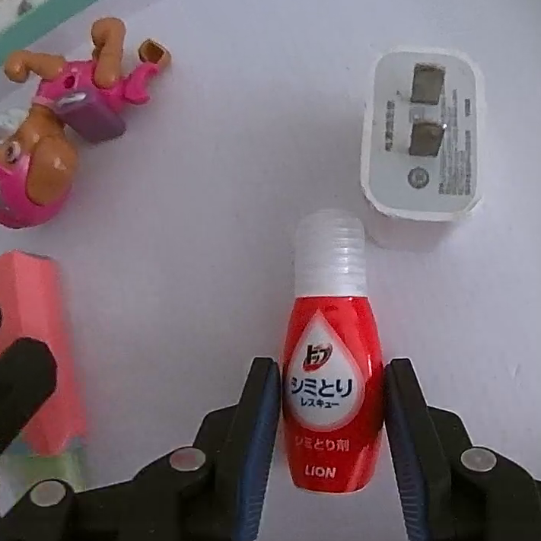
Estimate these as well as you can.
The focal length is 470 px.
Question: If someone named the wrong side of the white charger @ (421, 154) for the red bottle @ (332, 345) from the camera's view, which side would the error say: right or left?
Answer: right

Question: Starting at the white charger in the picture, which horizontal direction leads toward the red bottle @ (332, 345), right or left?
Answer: left

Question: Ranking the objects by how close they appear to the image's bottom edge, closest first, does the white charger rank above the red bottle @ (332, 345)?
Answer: no

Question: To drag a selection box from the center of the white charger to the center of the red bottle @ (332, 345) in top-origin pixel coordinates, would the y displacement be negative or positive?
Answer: positive

